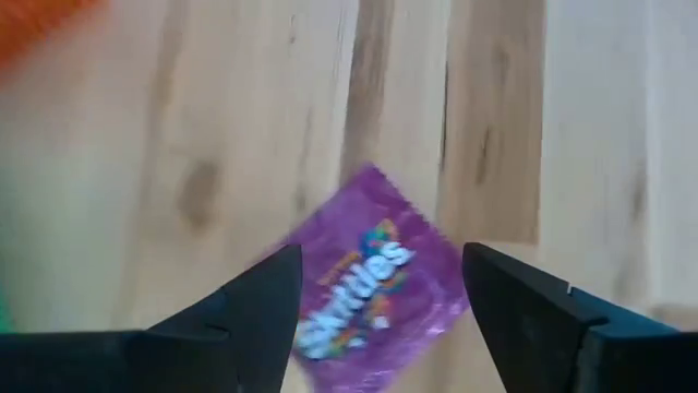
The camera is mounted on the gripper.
Query: Is the purple packet on the gripper's line, within 1.9 centimeters?
Result: No.
Query: If the gripper moves 0.98 centimeters in the direction it points, is it still short of the purple packet, or not?
Result: Yes.
